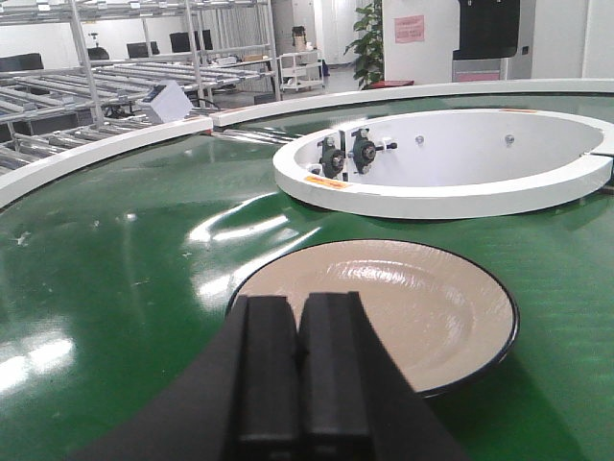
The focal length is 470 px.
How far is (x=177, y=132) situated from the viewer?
1.322 m

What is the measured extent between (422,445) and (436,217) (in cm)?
55.5

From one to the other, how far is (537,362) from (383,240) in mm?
165

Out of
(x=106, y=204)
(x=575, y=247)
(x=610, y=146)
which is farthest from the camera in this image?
(x=106, y=204)

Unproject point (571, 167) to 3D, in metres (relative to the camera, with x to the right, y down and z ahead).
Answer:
(0.370, -0.056, 0.640)

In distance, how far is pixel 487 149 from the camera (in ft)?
3.528

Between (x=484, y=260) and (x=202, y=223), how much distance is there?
0.386m

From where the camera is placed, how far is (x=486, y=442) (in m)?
0.290

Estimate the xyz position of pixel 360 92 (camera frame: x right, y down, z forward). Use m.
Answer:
(0.219, -0.394, 1.604)

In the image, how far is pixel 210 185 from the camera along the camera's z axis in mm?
866

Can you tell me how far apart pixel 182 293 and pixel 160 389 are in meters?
0.145

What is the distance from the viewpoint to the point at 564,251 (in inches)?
19.76

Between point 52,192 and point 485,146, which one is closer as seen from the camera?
point 52,192

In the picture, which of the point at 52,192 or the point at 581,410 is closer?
the point at 581,410

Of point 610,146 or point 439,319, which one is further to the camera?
point 610,146

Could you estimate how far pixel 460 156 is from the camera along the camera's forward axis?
1.107 m

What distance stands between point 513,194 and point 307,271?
0.309 m

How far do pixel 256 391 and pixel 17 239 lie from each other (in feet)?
2.389

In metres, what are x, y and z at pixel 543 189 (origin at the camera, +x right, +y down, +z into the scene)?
(0.309, -0.024, 0.593)

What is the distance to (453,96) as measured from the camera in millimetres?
1540

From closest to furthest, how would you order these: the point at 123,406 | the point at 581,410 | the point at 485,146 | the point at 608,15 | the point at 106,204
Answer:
the point at 581,410
the point at 123,406
the point at 106,204
the point at 485,146
the point at 608,15

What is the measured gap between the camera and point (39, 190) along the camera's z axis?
0.945 meters

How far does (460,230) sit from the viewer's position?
574 millimetres
